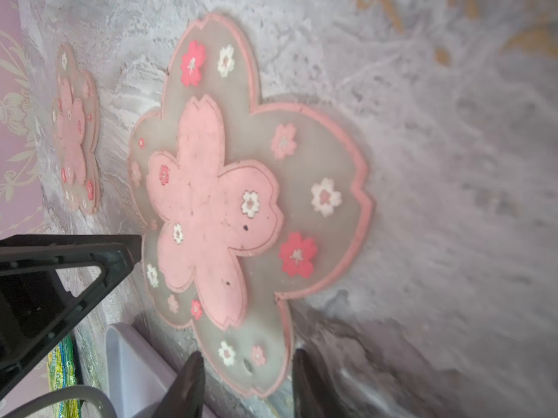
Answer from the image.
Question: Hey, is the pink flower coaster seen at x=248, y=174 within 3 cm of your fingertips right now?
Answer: no

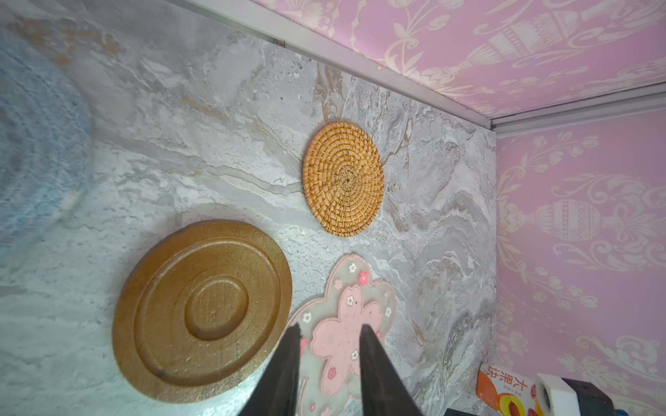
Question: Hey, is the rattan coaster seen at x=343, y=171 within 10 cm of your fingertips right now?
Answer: no

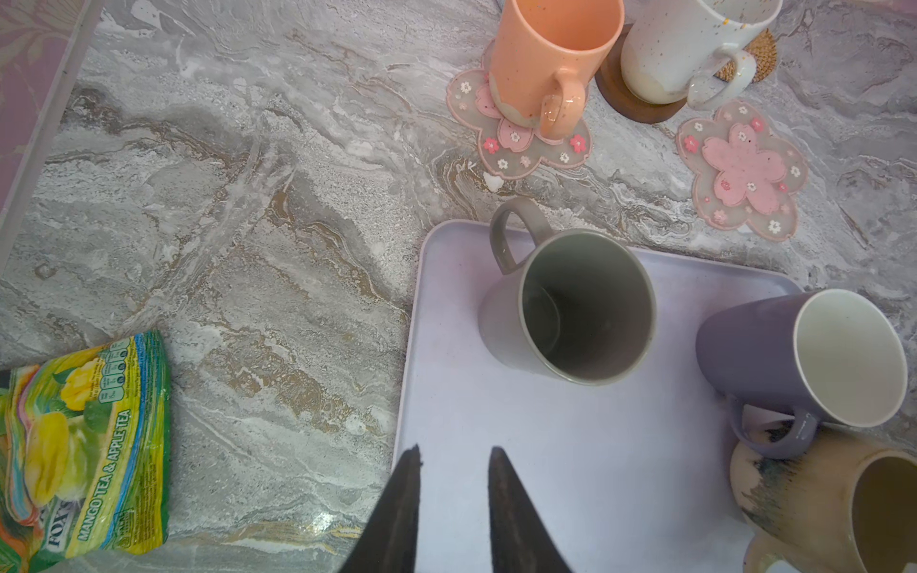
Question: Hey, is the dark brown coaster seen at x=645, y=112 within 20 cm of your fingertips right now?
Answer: no

